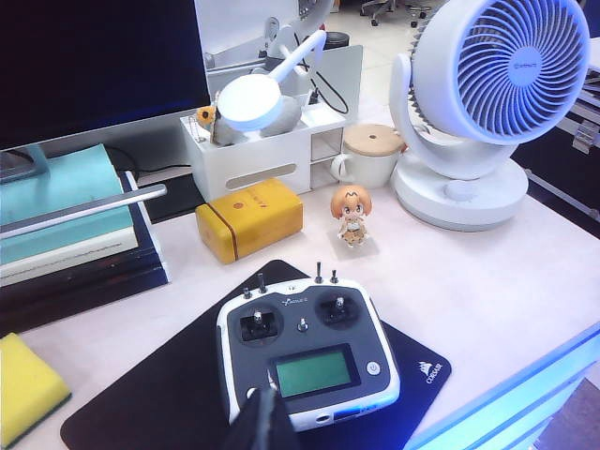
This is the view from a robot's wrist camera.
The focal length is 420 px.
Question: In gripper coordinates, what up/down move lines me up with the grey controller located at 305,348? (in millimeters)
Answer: You'd move 238 mm down.

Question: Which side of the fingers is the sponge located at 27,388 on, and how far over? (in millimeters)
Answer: 269 mm to the left, approximately.

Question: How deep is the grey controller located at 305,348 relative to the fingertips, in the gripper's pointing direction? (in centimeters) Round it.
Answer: 25 cm forward.

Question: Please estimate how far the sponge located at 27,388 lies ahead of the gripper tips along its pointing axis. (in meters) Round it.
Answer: About 0.22 m.

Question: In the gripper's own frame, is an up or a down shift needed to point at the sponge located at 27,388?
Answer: Go down.

